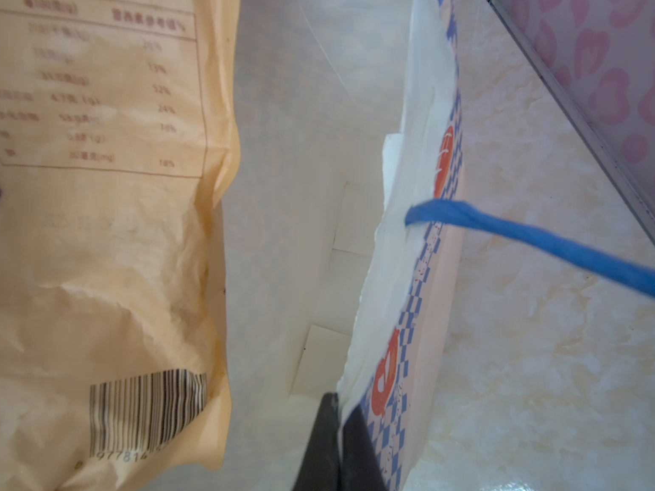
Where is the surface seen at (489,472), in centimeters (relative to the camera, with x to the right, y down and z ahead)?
(15.6, 20.5, 26.8)

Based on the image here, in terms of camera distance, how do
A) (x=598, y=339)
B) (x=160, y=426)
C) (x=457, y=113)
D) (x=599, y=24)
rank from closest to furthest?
(x=457, y=113) → (x=160, y=426) → (x=598, y=339) → (x=599, y=24)

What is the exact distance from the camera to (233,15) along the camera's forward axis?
9.4cm

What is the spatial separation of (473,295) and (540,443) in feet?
0.460

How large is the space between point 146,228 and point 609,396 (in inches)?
15.36

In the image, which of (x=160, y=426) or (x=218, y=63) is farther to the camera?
(x=160, y=426)

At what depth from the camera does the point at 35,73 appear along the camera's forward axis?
0.089 m

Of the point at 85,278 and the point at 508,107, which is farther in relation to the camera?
the point at 508,107

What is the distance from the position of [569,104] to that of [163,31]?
1.734ft

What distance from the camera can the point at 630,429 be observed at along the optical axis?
24.6cm

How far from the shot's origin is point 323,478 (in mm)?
61

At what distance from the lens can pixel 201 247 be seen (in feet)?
0.368

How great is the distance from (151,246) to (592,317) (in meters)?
0.384

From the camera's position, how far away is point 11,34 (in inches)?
3.33

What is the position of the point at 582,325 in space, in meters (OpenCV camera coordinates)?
(0.261, 0.077, 0.281)

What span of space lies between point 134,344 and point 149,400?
24 millimetres

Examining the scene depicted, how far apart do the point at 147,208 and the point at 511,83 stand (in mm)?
474

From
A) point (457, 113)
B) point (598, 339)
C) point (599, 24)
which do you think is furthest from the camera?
point (599, 24)

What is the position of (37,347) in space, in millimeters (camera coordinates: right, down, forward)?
(-100, 33, 102)

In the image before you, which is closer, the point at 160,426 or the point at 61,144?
the point at 61,144

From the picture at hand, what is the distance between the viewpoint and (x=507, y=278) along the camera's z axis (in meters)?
0.316

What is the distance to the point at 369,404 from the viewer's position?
82 mm

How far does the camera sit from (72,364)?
106mm
